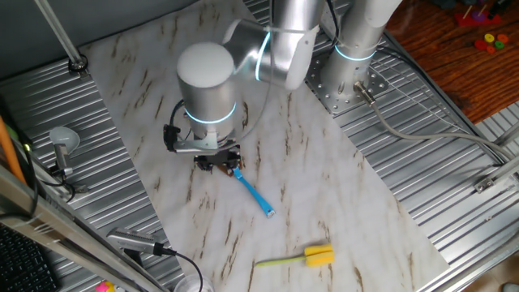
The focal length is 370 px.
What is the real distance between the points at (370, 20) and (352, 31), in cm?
6.5
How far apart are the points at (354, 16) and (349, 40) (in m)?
0.08
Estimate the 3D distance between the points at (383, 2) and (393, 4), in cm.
4.6
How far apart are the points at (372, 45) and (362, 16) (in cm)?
11.7
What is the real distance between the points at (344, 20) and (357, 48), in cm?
8.4
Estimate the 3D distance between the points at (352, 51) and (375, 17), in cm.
13.8
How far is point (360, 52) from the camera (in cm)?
105.4
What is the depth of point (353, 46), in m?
1.04
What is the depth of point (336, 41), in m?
1.09
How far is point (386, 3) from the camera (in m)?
0.90
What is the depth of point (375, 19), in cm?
94.0
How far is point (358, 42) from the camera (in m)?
1.02
